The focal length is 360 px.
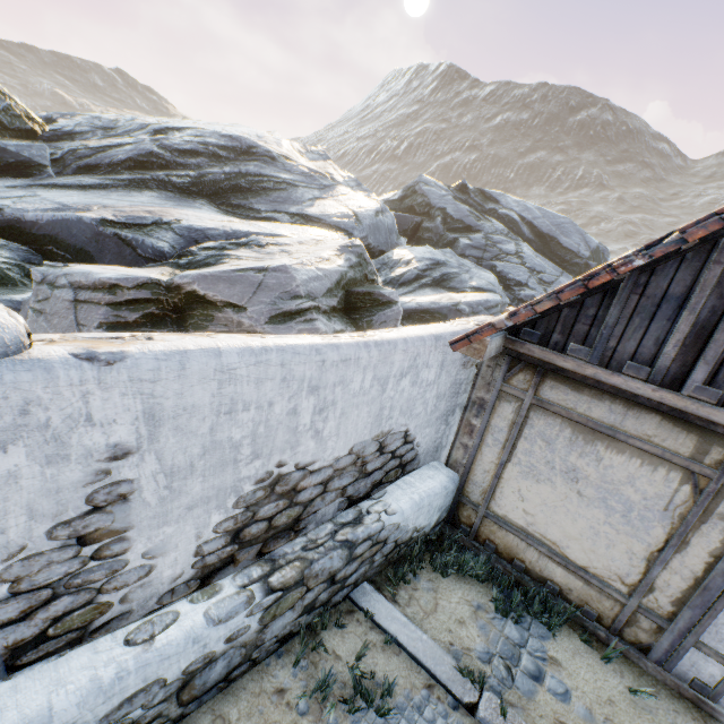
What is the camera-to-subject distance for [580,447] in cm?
411

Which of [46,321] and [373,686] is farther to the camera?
[46,321]

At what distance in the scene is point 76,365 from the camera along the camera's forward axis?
1.94 meters

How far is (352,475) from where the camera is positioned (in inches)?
163

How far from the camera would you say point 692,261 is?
310 cm

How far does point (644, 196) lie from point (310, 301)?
89896 mm

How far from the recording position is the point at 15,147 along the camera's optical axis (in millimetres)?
11312

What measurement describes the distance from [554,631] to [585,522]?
1318 mm

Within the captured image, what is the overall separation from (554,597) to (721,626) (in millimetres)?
1527

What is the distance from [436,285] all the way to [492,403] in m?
10.7

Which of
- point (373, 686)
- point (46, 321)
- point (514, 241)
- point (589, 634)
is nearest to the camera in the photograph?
point (373, 686)

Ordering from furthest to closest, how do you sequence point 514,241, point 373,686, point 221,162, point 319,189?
point 514,241, point 319,189, point 221,162, point 373,686

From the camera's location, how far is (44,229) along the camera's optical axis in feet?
28.6

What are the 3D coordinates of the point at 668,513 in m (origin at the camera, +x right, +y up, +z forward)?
(3.15, -1.56, 3.73)

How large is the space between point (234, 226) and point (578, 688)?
11764mm

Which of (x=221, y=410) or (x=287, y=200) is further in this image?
(x=287, y=200)

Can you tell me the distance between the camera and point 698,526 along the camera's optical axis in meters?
3.60

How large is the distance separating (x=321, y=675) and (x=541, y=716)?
215 cm

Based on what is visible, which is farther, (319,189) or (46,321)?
(319,189)

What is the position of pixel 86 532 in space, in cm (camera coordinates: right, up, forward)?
(-176, -109, 231)

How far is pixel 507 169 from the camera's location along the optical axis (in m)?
79.9

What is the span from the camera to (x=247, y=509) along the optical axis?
3213 millimetres

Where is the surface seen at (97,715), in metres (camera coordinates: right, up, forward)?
(-1.71, -2.29, 2.35)
